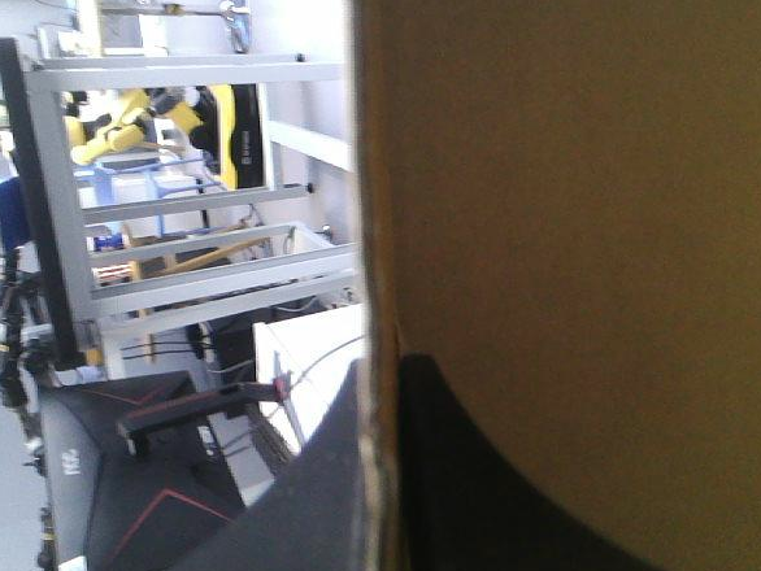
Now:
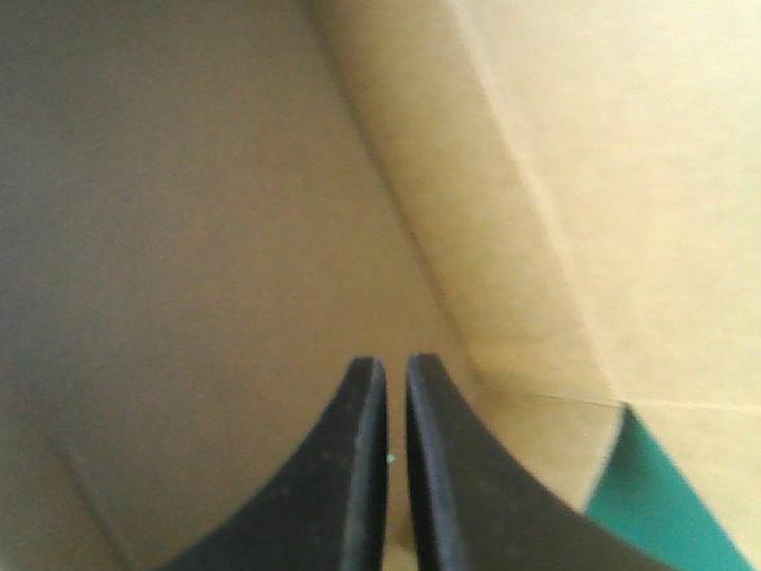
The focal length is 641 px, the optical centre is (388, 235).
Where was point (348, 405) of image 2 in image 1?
on the gripper
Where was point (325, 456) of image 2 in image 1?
on the gripper
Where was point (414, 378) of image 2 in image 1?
on the gripper
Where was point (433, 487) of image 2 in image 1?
on the gripper
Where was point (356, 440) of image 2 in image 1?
on the gripper
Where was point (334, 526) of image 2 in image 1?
on the gripper
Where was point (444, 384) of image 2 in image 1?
on the gripper
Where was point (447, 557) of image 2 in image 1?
on the gripper
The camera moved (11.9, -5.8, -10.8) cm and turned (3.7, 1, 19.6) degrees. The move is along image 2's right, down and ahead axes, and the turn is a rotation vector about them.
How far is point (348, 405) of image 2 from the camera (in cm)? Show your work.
Same point in image 1: it moves with the camera, so can't triangulate
Depth by eye ≈ 9.6 cm
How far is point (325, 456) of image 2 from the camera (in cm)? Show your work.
Same point in image 1: it moves with the camera, so can't triangulate
Depth by eye ≈ 8.3 cm
